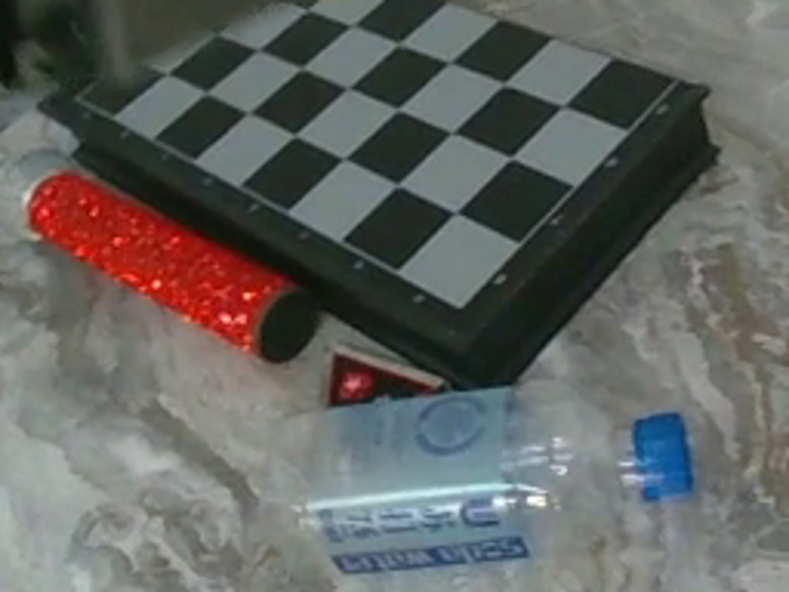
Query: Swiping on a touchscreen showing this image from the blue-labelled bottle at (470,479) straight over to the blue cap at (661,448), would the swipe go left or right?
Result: Right
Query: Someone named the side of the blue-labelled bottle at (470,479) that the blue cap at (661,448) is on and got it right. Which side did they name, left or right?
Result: Right
